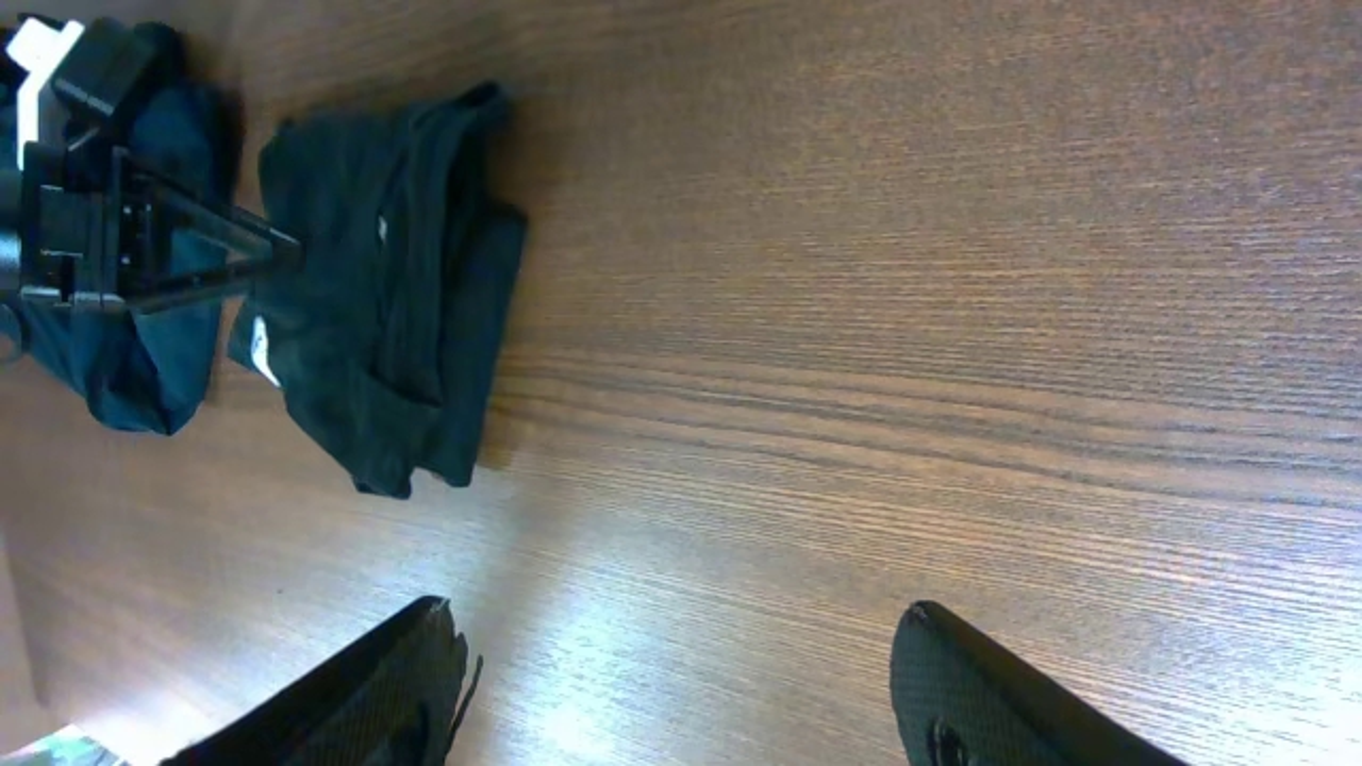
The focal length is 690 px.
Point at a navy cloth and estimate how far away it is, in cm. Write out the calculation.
Position in the image: (379, 322)
Edges: (348, 468), (406, 109)
Apparent size = √((406 − 348)² + (468 − 109)²) = 364 px
True size ≈ 18.1 cm
Distance = focal length × true size ÷ apparent size = 690 × 18.1 ÷ 364 = 34.3 cm
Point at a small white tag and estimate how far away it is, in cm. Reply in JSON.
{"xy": [258, 326], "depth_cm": 38.4}
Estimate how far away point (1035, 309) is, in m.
0.22
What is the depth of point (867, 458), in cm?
25.9
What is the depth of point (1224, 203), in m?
0.20
